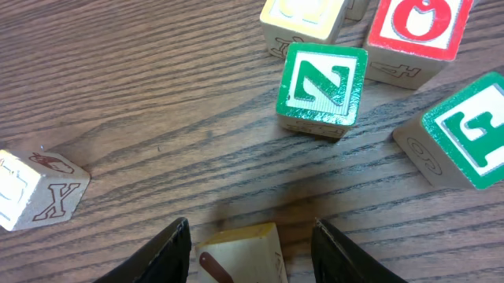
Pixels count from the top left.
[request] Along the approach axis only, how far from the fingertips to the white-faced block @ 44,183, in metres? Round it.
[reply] ~0.03 metres.
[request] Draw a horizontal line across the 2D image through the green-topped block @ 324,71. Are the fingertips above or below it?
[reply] Below.
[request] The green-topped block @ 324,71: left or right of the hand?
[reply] Right.
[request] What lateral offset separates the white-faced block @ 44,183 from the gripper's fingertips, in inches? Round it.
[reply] 4 inches left.
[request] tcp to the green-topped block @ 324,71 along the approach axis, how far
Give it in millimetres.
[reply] ~27 millimetres.
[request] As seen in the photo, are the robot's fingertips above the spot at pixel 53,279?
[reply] Yes.
